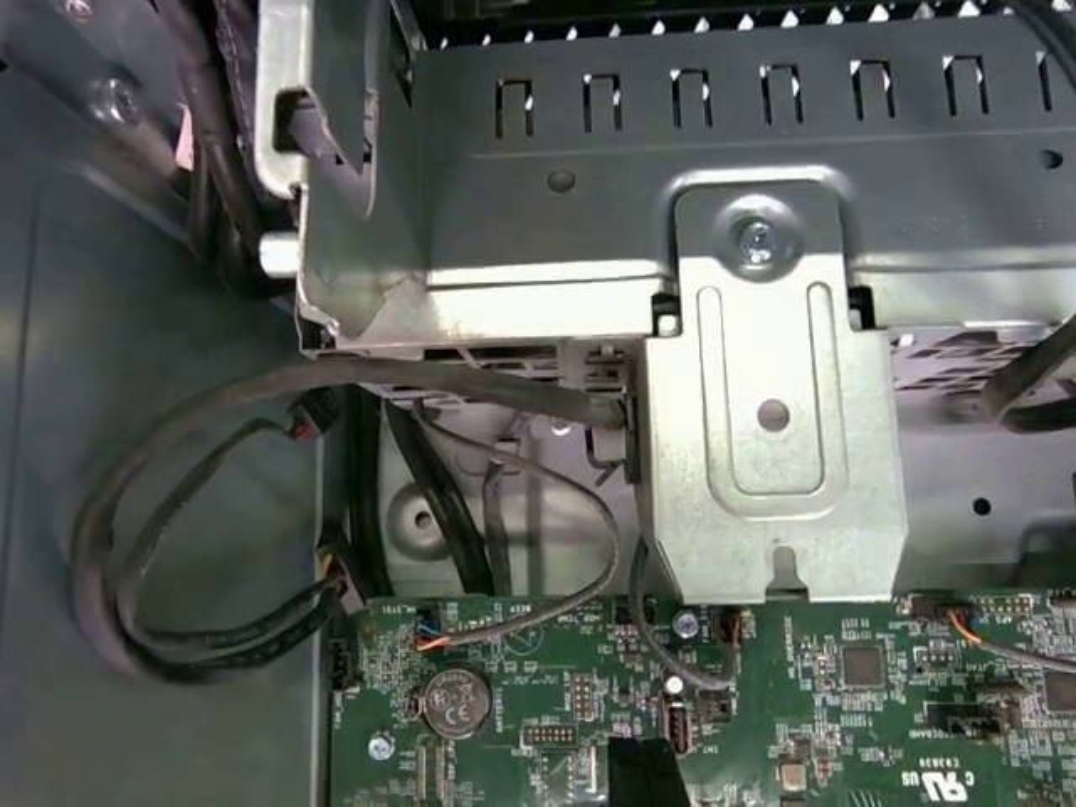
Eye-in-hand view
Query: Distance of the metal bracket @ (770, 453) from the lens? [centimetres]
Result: 11 centimetres
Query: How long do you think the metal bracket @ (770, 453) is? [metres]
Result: 0.06 metres
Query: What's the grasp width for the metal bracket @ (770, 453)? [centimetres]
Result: 4 centimetres
